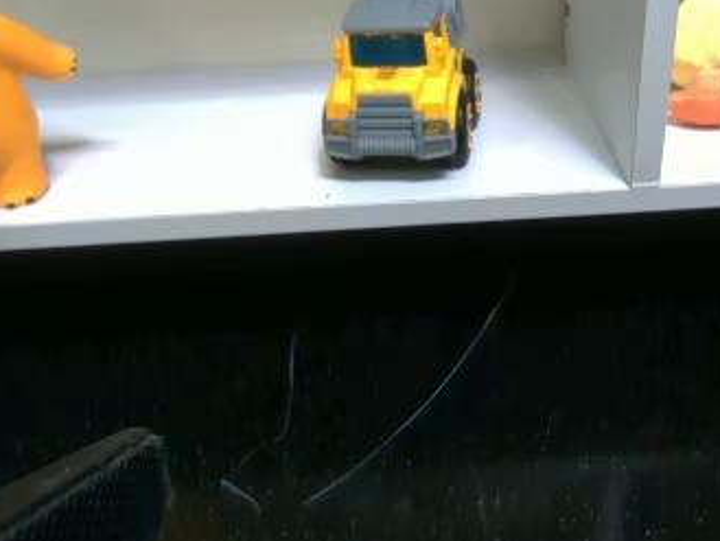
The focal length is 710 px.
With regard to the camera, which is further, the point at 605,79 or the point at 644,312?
the point at 644,312

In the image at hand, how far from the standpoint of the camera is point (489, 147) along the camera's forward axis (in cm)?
33.5

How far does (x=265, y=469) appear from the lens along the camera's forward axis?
0.309 meters

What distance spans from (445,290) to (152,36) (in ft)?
0.807

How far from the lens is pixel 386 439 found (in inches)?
12.33

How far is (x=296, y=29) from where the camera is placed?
454 mm

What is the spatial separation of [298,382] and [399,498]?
9.0 centimetres

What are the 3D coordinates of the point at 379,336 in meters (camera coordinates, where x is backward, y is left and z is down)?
(-0.375, -0.012, 0.034)

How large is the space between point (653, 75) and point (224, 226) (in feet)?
0.616

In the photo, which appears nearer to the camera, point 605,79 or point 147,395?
point 605,79

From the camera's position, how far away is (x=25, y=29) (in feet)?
1.080

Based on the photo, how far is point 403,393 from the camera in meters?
0.336

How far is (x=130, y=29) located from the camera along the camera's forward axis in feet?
1.533

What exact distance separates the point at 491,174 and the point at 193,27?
0.245m

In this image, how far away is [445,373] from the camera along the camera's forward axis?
0.344 meters

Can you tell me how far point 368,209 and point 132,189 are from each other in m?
0.111

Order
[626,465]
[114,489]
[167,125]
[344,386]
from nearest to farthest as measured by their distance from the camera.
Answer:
[114,489] → [626,465] → [344,386] → [167,125]

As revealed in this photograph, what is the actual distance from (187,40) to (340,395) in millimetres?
259

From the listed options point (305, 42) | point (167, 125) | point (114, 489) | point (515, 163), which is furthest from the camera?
point (305, 42)

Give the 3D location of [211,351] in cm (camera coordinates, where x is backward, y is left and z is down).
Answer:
(-38.3, 7.5, 4.2)

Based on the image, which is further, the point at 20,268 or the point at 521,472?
the point at 20,268

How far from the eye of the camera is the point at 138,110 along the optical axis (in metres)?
0.417

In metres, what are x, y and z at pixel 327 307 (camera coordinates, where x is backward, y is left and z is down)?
(-0.404, 0.017, 0.021)
